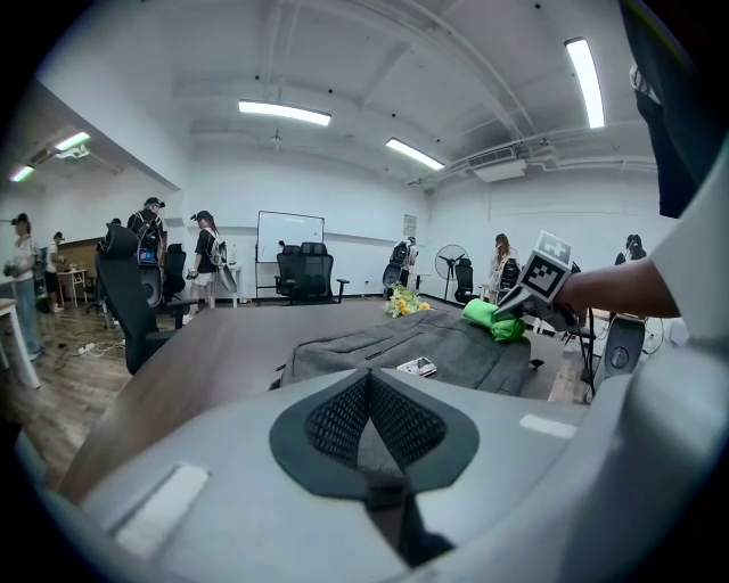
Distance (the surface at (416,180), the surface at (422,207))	2.7 feet
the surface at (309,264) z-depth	6.5 feet
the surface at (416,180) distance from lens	12.3 feet
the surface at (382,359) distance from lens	1.0 feet
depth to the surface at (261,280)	9.5 feet
